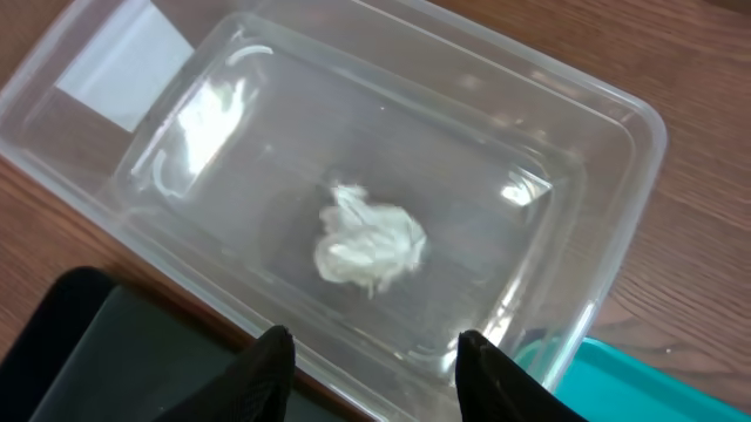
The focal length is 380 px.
What is the distance that the fingertips are from the crumpled white tissue?
(1) 16 centimeters
(2) 6 centimeters
(3) 26 centimeters
(4) 10 centimeters
Answer: (1) 16 centimeters
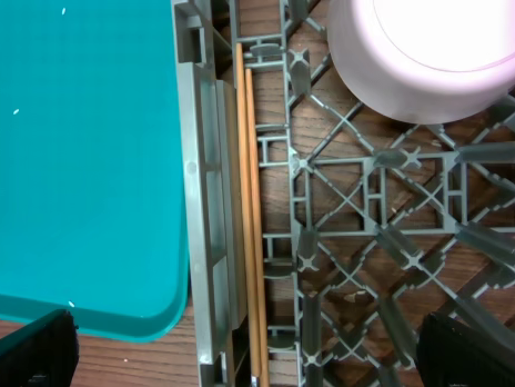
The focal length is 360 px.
What is the distance that the fingertips are from the white bowl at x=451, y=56?
(1) 29 centimeters
(2) 15 centimeters
(3) 55 centimeters
Answer: (2) 15 centimeters
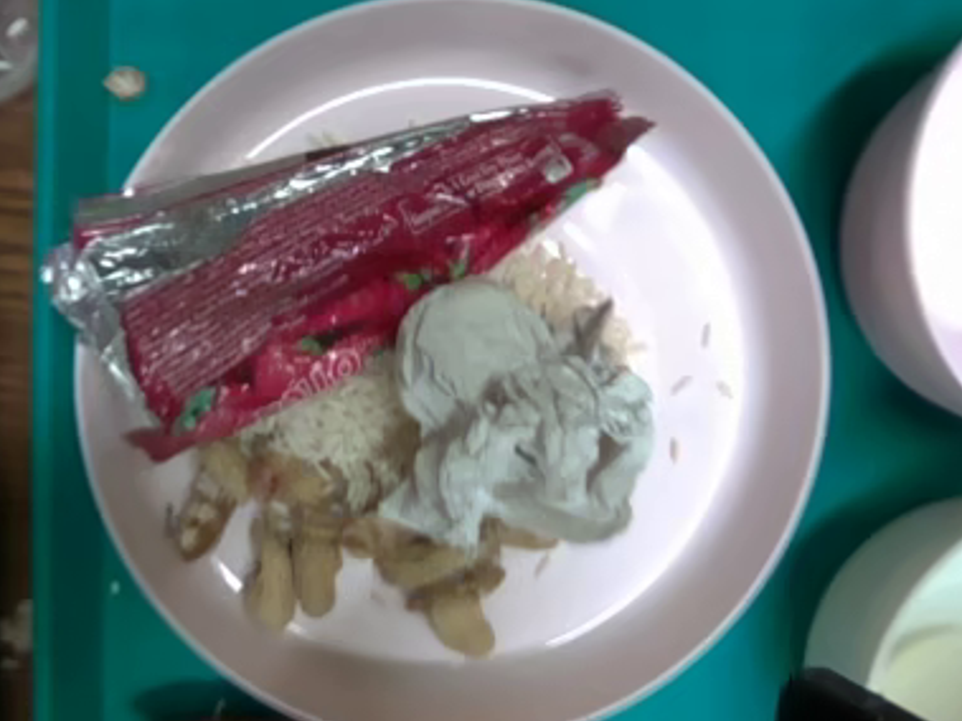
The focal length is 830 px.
What is the distance that the fingertips are from the white plate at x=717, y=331?
(1) 10 centimeters
(2) 16 centimeters
(3) 7 centimeters
(4) 4 centimeters
Answer: (2) 16 centimeters
